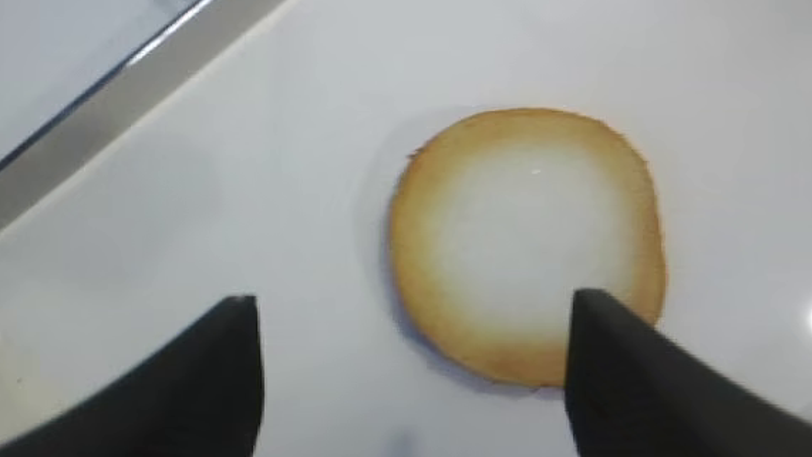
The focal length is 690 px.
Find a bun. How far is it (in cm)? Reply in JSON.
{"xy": [524, 242], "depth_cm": 23.2}
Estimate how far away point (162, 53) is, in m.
0.23
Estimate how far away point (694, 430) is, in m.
0.07
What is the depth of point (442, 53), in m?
0.25
